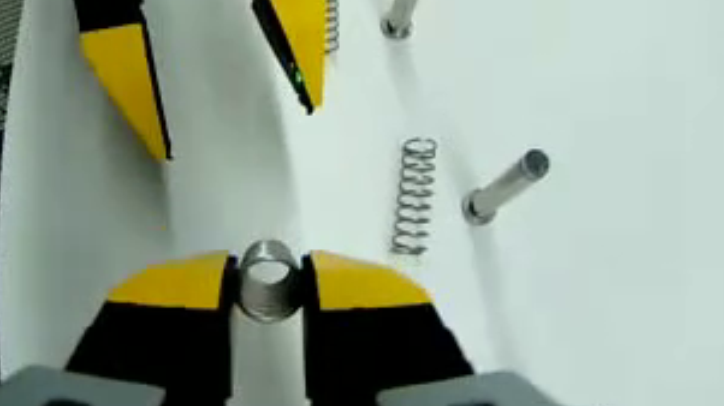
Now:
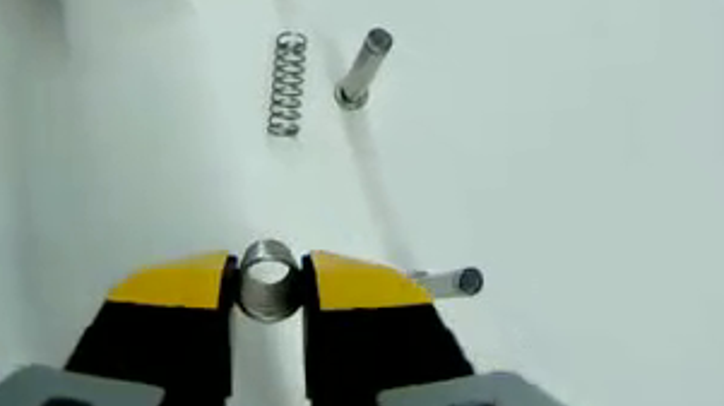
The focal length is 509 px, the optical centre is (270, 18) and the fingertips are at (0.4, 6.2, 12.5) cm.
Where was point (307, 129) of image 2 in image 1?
[433, 247]
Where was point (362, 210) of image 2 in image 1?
[480, 324]
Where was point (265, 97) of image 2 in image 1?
[389, 208]
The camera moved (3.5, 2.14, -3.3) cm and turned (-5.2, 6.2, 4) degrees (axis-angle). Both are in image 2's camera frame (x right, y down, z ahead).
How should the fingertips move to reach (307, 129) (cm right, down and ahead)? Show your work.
Same point in image 1: (433, 247)
Lens distortion: too large to triangulate
Estimated depth ≈ 24.1 cm
Right of the camera = (x - centre x) * depth / focal length = (307 - 270) * 24.1 / 509 = 1.8 cm
Down from the camera = (y - centre y) * depth / focal length = (129 - 18) * 24.1 / 509 = 5.3 cm
Offset = (right, down, depth) - fingertips = (1.8, 5.3, 24.1) - (0.4, 6.2, 12.5) = (1.4, -0.9, 11.6) cm
Between the fingers? no
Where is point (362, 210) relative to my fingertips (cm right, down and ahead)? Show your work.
Same point in image 1: (480, 324)
Lens distortion: too large to triangulate
Estimated depth ≈ 22.1 cm
Right of the camera ≈ 4.2 cm
Down from the camera ≈ 8.9 cm
Offset = (right, down, depth) - fingertips = (4.2, 8.9, 22.1) - (0.4, 6.2, 12.5) = (3.8, 2.7, 9.6) cm
Between the fingers? no
